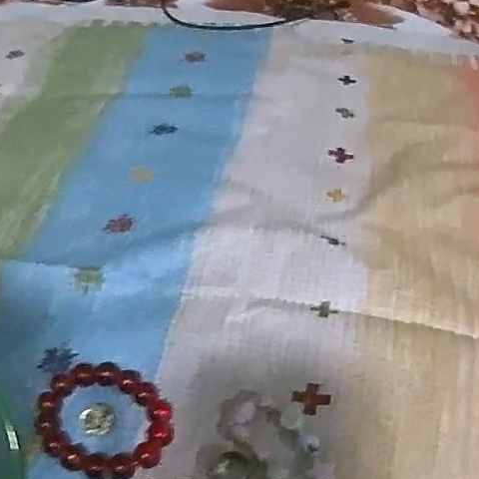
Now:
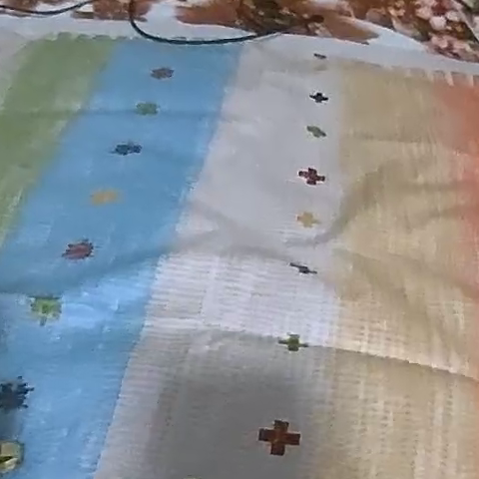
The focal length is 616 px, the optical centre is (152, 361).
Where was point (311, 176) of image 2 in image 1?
[340, 154]
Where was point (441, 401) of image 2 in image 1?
[465, 365]
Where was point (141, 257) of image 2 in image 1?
[178, 231]
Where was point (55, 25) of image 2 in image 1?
[89, 12]
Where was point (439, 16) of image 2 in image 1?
[463, 1]
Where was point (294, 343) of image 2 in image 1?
[325, 310]
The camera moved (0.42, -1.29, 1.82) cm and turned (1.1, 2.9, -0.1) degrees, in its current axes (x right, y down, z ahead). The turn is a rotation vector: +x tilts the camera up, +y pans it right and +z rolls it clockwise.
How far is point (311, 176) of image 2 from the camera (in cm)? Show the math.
Same point in image 1: (340, 154)
Lens distortion: too large to triangulate
Depth ≈ 42.7 cm
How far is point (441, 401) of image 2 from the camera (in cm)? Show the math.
Same point in image 1: (465, 365)
Lens distortion: too large to triangulate
Depth ≈ 30.2 cm
